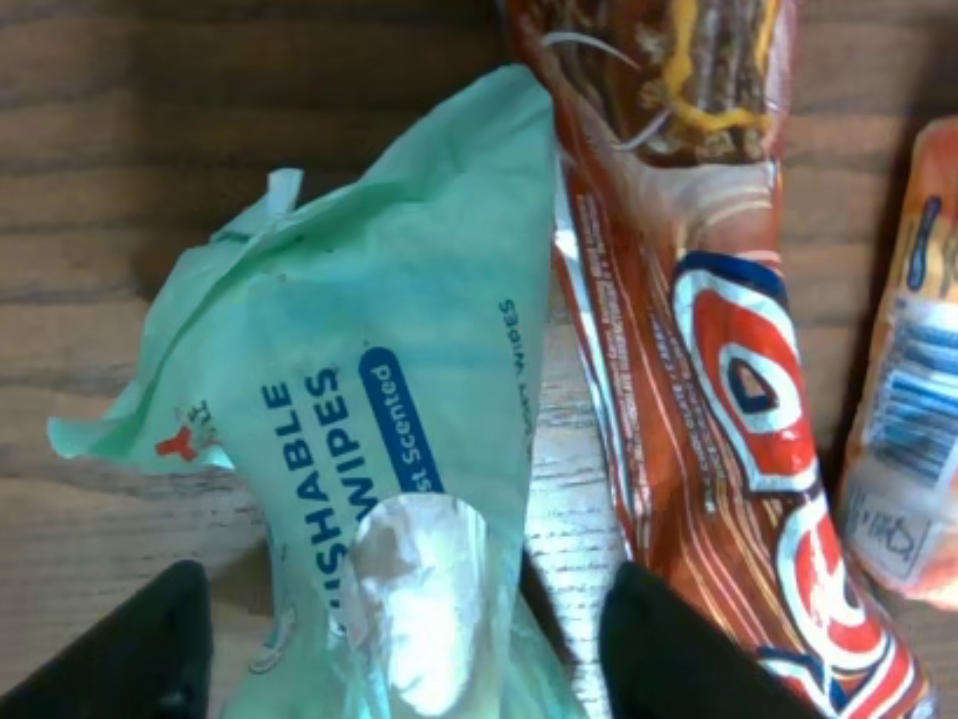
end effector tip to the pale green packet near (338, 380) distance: 2.9 cm
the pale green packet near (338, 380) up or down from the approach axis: up
